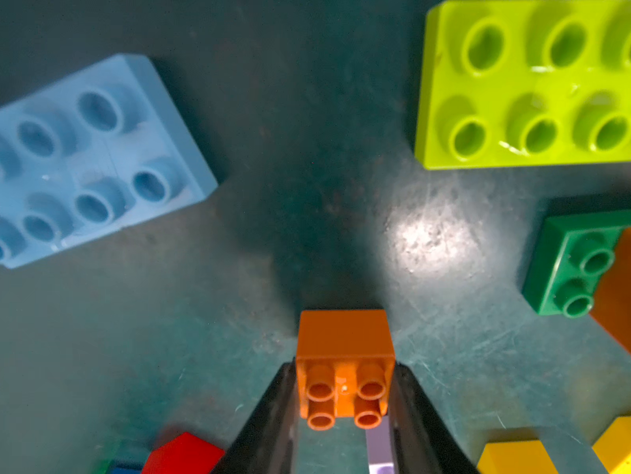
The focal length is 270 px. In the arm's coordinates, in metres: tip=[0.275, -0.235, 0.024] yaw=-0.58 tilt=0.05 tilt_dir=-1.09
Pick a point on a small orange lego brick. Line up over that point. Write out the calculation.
Small orange lego brick: at (345, 348)
Going straight down, the gripper lands at: (346, 380)
Error right in the image ≈ 0.000 m
Error up in the image ≈ 0.019 m
Image right, in the arm's axes = (cos(yaw), sin(yaw)) = (cos(-0.58), sin(-0.58)) = (0.836, -0.548)
Image up, in the arm's axes = (-sin(yaw), cos(yaw)) = (0.548, 0.836)
Move = error right * image right + error up * image up = 0.000 * (0.836, -0.548) + 0.019 * (0.548, 0.836) = (0.010, 0.016) m
Goal = tip + move = (0.275, -0.235) + (0.010, 0.016) = (0.285, -0.219) m
Length of the move = sqrt(0.010^2 + 0.016^2) = 0.019 m
Lined up before moving (within 0.02 m)? 0.019 < 0.02, so yes
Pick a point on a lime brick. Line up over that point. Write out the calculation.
Lime brick: at (562, 85)
Going straight down, the gripper lands at: (346, 380)
Error right in the image ≈ 0.048 m
Error up in the image ≈ 0.088 m
Image right, in the arm's axes = (cos(yaw), sin(yaw)) = (cos(-0.58), sin(-0.58)) = (0.836, -0.548)
Image up, in the arm's axes = (-sin(yaw), cos(yaw)) = (0.548, 0.836)
Move = error right * image right + error up * image up = 0.048 * (0.836, -0.548) + 0.088 * (0.548, 0.836) = (0.088, 0.047) m
Goal = tip + move = (0.275, -0.235) + (0.088, 0.047) = (0.363, -0.188) m
Length of the move = sqrt(0.088^2 + 0.047^2) = 0.100 m
Lined up before moving (within 0.02 m)? 0.100 >= 0.02, so no
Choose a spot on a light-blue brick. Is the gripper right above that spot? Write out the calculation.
Light-blue brick: at (83, 160)
Going straight down, the gripper lands at: (346, 380)
Error right in the image ≈ -0.060 m
Error up in the image ≈ 0.074 m
Image right, in the arm's axes = (cos(yaw), sin(yaw)) = (cos(-0.58), sin(-0.58)) = (0.836, -0.548)
Image up, in the arm's axes = (-sin(yaw), cos(yaw)) = (0.548, 0.836)
Move = error right * image right + error up * image up = -0.060 * (0.836, -0.548) + 0.074 * (0.548, 0.836) = (-0.010, 0.095) m
Goal = tip + move = (0.275, -0.235) + (-0.010, 0.095) = (0.265, -0.140) m
Length of the move = sqrt((-0.010)^2 + 0.095^2) = 0.096 m
Lined up (within 0.02 m)? 0.096 >= 0.02, so no
